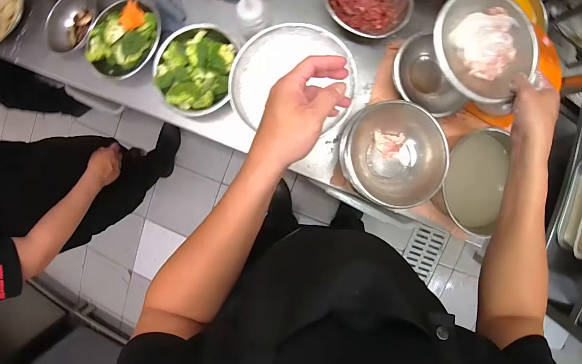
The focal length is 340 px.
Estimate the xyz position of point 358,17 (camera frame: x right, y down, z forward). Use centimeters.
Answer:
(13.3, -32.5, 60.1)

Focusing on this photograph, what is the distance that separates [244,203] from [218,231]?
1.77 inches

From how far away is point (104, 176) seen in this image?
717mm

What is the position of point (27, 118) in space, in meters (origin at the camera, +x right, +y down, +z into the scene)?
(-1.690, -0.403, 1.648)

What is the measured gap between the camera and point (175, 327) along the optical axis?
330mm

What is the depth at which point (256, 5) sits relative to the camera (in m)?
0.454

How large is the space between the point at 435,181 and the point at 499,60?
0.237 metres

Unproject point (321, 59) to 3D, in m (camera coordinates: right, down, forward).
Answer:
(0.034, -0.136, 0.357)

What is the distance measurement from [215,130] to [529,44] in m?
0.581

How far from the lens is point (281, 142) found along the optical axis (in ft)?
1.093

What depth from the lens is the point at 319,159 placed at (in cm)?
65.2

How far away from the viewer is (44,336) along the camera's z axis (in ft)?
3.978

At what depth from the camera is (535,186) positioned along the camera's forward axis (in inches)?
13.66

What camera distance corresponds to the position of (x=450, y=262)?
5.563ft

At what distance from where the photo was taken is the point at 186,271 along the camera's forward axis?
0.370m

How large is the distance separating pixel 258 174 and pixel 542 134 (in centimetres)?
35.0
